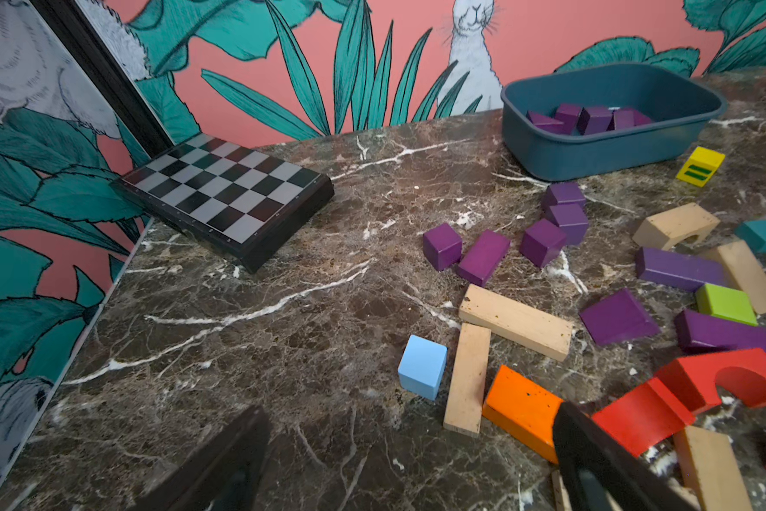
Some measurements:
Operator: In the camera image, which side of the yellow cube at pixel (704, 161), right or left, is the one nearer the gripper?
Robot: left
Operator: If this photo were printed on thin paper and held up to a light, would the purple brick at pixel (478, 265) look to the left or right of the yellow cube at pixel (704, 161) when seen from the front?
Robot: left
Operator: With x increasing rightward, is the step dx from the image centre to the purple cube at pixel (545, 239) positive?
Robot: yes
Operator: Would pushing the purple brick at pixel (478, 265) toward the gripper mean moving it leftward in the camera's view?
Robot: yes
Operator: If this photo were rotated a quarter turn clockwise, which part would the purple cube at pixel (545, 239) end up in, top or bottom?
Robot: bottom
